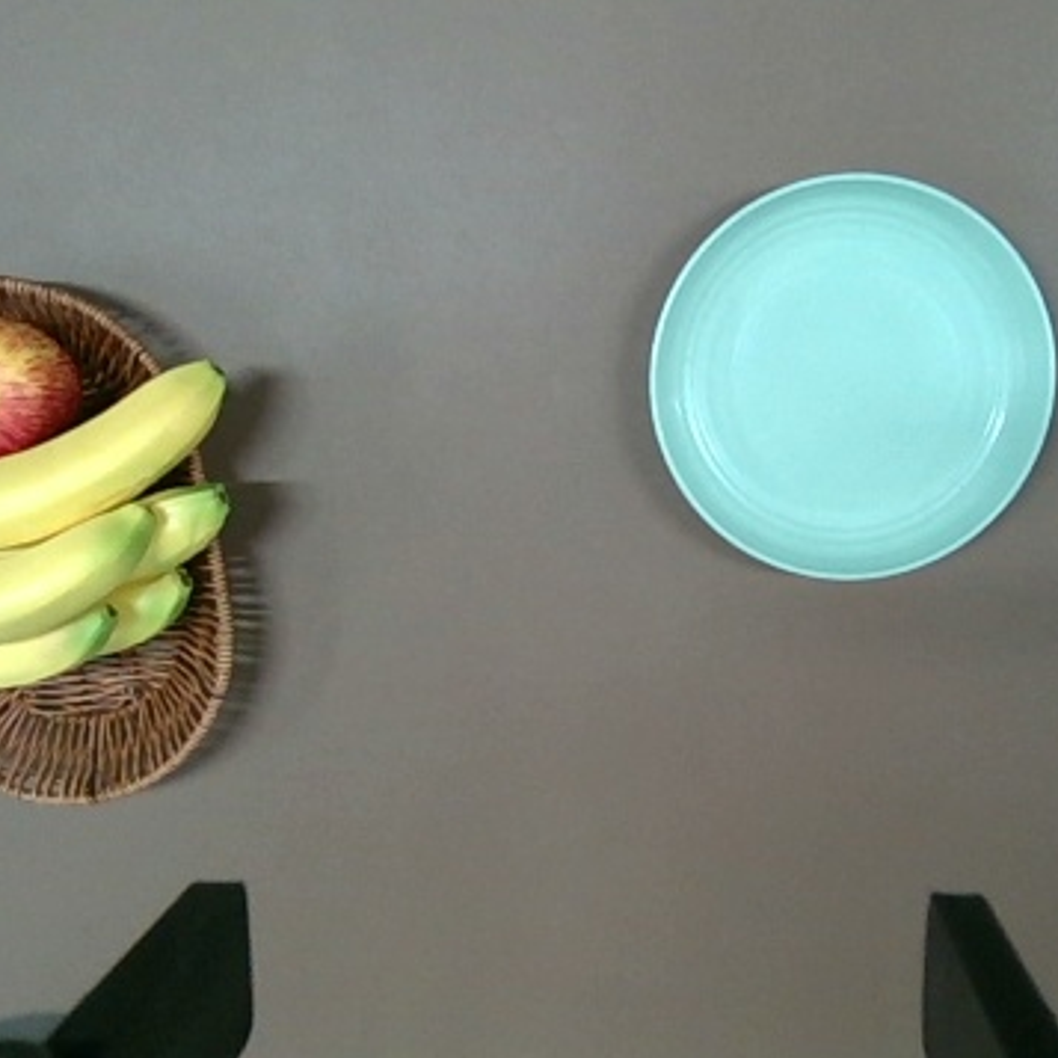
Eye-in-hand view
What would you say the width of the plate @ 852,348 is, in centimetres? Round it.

20 cm or so.

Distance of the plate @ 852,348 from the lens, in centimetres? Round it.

Somewhere near 58 cm.

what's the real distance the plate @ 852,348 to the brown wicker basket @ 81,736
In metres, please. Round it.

Close to 0.46 m.

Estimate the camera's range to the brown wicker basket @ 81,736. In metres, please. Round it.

Roughly 0.62 m from the viewpoint.

